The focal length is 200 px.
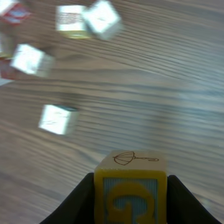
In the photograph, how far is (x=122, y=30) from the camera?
261 millimetres

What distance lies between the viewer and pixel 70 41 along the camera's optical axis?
28.1 cm

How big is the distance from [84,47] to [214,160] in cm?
22.0

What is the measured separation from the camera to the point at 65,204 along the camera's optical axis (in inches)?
2.70

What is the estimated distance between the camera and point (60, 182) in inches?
11.29

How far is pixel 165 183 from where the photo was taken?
79 millimetres

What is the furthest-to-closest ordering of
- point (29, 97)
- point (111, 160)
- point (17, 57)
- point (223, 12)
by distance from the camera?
point (29, 97)
point (17, 57)
point (223, 12)
point (111, 160)

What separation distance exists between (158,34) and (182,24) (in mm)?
31

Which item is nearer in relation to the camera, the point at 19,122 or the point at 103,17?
the point at 103,17

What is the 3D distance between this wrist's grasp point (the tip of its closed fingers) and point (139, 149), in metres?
0.17

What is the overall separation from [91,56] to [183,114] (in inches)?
5.55

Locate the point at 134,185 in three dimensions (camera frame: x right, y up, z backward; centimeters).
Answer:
(0.9, -3.0, -8.1)

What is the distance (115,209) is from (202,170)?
0.624 feet

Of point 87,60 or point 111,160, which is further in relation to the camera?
point 87,60

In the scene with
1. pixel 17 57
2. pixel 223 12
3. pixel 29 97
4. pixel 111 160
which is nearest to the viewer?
pixel 111 160

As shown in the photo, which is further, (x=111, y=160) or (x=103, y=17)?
(x=103, y=17)

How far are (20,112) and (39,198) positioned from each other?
12.3cm

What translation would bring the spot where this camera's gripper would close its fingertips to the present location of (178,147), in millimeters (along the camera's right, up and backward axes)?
(71, -9, -149)

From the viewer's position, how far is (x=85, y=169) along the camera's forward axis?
27.7 cm

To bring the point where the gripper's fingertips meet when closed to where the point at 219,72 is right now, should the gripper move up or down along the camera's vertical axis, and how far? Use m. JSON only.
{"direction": "up", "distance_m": 0.083}

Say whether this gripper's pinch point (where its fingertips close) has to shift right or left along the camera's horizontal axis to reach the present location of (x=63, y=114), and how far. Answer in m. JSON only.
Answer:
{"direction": "left", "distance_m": 0.070}

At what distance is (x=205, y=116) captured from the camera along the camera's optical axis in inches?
9.20

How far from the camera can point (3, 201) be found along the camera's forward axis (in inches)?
12.27

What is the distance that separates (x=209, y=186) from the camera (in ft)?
0.77

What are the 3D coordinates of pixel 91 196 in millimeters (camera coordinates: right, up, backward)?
(-8, -34, -83)

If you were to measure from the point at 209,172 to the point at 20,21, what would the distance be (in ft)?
1.06

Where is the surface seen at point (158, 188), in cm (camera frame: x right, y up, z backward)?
(1.9, -3.0, -7.9)
